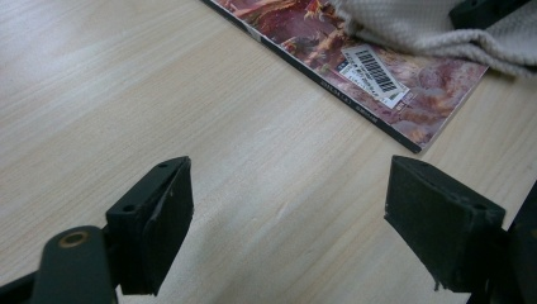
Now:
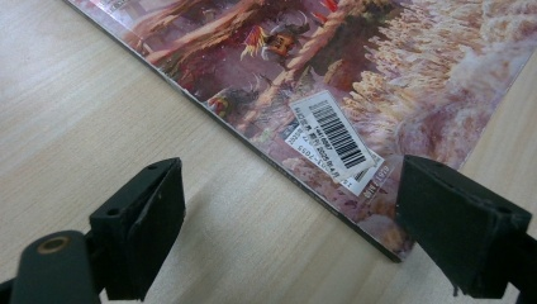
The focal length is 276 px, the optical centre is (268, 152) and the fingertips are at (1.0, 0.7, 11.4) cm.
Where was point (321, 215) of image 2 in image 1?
[363, 124]
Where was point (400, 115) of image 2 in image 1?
[421, 64]
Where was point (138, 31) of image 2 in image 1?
out of view
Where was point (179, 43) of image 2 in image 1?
[257, 5]
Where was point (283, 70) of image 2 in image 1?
[335, 28]
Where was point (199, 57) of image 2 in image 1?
[273, 15]
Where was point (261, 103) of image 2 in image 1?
[321, 47]
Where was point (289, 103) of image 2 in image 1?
[341, 49]
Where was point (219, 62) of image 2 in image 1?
[289, 20]
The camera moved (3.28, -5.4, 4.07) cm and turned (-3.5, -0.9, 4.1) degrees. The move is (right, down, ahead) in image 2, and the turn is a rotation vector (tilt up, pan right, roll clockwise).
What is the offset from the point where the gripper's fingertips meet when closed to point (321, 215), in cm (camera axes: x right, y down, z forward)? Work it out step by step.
Same point in image 1: (363, 124)
Lens distortion: small
With the camera's turn undone = (363, 124) rotated by (3.5, 0.9, -4.1) degrees = (366, 100)
Disparity in y = 100 - 215 = -115 px
Pixels from centre = 100 - 152 = -52 px
Depth = (focal length × move down - pixels from centre × move ahead) / disparity = (276 × (-5.4) - (-52) × 4.07) / (-115) = (-1490.4 - (-211.64)) / (-115) = -1278.76 / (-115) = 11.1 cm
Right of the camera = (x - centre x) × depth / focal length = (321 - 268) × 11.1 / 276 = 2.1 cm
Down from the camera = (y - centre y) × depth / focal length = (215 - 152) × 11.1 / 276 = 2.5 cm
From the fingertips = (right, down, depth) - fingertips = (2.1, 2.5, 11.1) - (1.0, 0.7, 11.4) = (1.1, 1.8, -0.3) cm
Between the fingers? maybe
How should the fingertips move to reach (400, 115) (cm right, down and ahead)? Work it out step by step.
Same point in image 1: (421, 64)
Lens distortion: small
With the camera's turn undone = (421, 64) rotated by (3.5, 0.9, -4.1) degrees = (423, 33)
Disparity in y = 33 - 115 = -82 px
Pixels from centre = 33 - 152 = -119 px
Depth = (focal length × move down - pixels from centre × move ahead) / disparity = (276 × (-5.4) - (-119) × 4.07) / (-82) = (-1490.4 - (-484.33)) / (-82) = -1006.07 / (-82) = 12.3 cm
Right of the camera = (x - centre x) × depth / focal length = (400 - 268) × 12.3 / 276 = 5.9 cm
Down from the camera = (y - centre y) × depth / focal length = (115 - 152) × 12.3 / 276 = -1.6 cm
From the fingertips = (right, down, depth) - fingertips = (5.9, -1.6, 12.3) - (1.0, 0.7, 11.4) = (4.9, -2.3, 0.9) cm
Between the fingers? no
